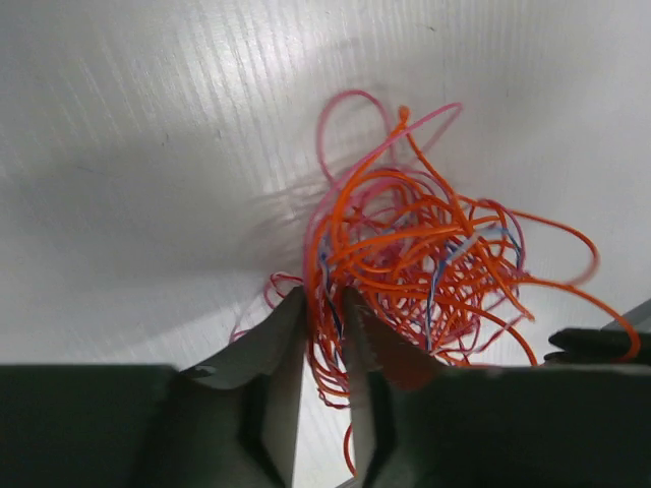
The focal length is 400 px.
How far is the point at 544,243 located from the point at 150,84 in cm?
20.1

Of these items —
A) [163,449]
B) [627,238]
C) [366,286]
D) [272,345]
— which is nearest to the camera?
[163,449]

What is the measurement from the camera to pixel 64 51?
103 millimetres

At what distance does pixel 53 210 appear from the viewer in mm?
117

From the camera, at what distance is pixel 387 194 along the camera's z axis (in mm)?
157

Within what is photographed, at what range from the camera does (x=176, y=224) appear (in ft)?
0.431

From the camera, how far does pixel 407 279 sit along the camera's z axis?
0.507 feet

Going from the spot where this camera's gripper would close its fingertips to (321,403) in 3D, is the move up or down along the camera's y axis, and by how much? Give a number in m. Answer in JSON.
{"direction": "down", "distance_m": 0.055}

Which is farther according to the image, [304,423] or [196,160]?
[304,423]

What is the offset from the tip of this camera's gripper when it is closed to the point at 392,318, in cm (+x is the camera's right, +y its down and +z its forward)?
(3.3, 0.9, 0.9)

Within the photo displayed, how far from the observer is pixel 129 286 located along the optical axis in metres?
0.134

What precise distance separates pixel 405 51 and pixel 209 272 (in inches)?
4.10

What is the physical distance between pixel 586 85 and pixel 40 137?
8.45 inches

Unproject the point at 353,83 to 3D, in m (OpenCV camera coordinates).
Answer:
(0.014, -0.058, 0.135)

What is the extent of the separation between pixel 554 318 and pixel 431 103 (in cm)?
17.5

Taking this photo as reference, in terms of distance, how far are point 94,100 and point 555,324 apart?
0.271 metres

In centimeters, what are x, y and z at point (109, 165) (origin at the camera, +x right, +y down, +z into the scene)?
(-5.9, -2.6, 11.7)

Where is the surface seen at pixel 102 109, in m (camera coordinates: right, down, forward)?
(-0.058, -0.040, 0.111)

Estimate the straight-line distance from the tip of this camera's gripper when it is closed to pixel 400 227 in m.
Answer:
0.047

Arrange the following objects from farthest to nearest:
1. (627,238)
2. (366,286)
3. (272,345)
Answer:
(627,238) > (366,286) > (272,345)

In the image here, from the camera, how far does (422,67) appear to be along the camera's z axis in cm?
14.2

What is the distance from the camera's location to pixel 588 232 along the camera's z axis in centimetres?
22.2

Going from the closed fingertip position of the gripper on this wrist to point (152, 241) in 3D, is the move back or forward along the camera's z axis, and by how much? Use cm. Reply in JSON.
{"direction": "back", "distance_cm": 1.9}

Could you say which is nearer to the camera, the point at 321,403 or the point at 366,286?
the point at 366,286

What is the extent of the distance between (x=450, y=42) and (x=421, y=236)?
71mm

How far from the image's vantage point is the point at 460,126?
0.158m
